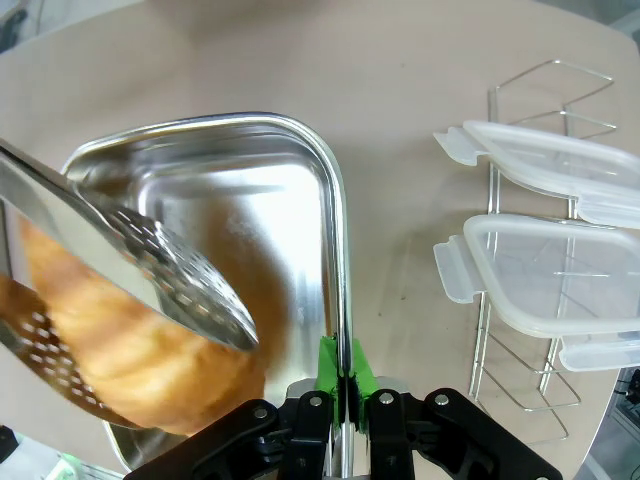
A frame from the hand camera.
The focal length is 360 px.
[request] What's the camera's distance to the spot at 172,174, in mm?
[reply] 274 millimeters
[request] What's the camera's distance to the spot at 548,214, in mm?
[reply] 297 millimeters
[request] Looking from the camera, how much further away is the spot at 604,229 than the spot at 611,332, in mm?
[reply] 136 millimeters
[request] What is the depth value of the spot at 524,211, in mm?
[reply] 299 millimeters
[request] Guess how far the steel container at 240,170 is from the lens. (in mm)
[reply] 272 millimeters
[request] i need the depth for the spot at 284,46
(in mm)
[reply] 291 millimeters
[request] Checking: how far is the spot at 508,46 from my camera right now, in mm?
[reply] 274 millimeters
